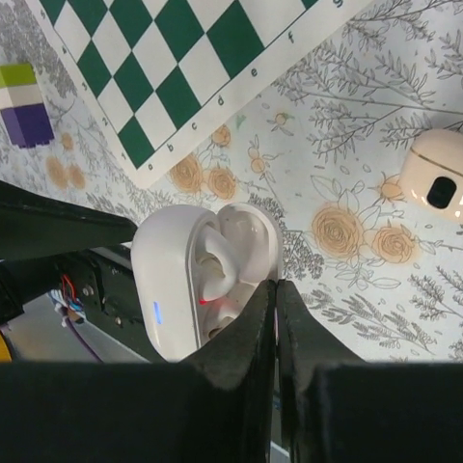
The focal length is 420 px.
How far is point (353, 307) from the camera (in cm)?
31.7
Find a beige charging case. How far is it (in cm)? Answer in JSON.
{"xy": [454, 174], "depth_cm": 21.5}
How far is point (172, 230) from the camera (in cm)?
12.6
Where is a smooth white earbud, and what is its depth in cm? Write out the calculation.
Position in the image: (216, 259)
Endpoints: (196, 264), (237, 260)
Size in the image = √((237 - 196)² + (264 - 260)²) = 41 px
True size ≈ 1.3 cm
Depth = focal length × true size / size in the image = 420 × 1.3 / 41 = 13.3 cm
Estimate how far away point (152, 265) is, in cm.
12.9
